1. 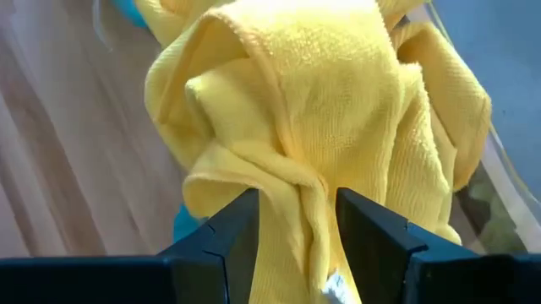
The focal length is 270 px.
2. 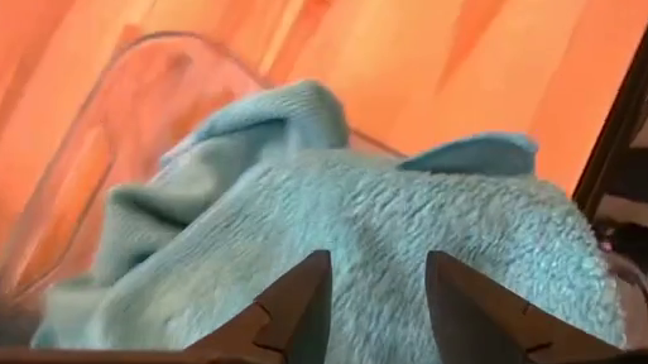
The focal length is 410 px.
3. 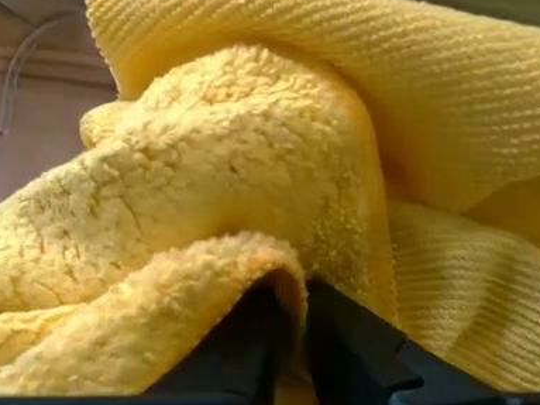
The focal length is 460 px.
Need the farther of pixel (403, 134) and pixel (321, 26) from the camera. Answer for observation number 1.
Pixel (403, 134).
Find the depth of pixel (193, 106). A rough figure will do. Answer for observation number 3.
About 9 cm.
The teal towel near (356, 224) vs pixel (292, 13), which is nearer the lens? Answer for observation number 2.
The teal towel near (356, 224).
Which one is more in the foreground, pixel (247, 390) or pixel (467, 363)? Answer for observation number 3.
Pixel (247, 390).
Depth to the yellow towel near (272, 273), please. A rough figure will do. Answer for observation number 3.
About 9 cm.
